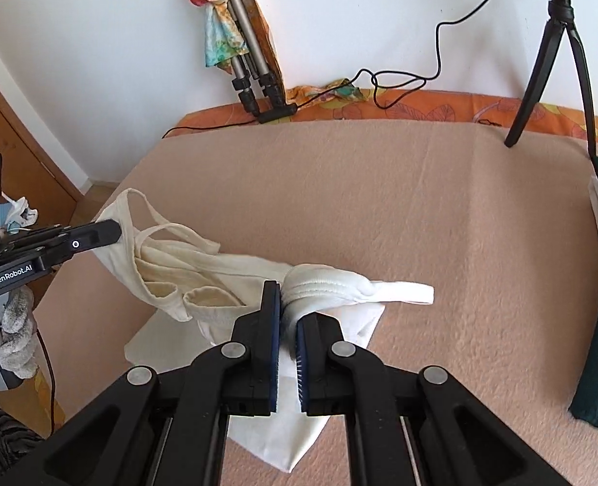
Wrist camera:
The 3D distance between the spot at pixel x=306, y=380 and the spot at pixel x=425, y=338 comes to 0.160 m.
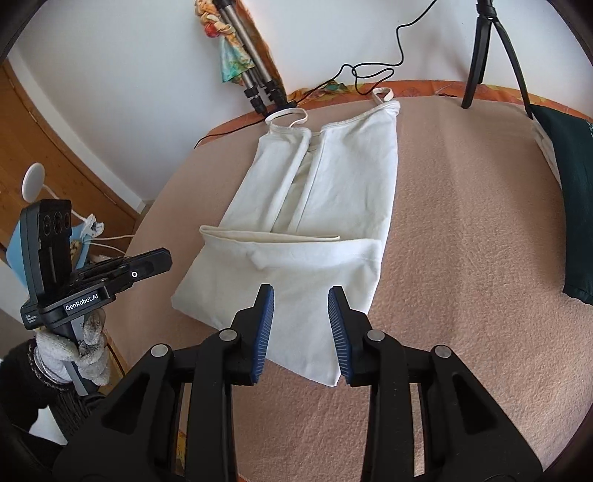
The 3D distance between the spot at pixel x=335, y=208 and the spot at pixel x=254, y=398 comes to 0.190 m.
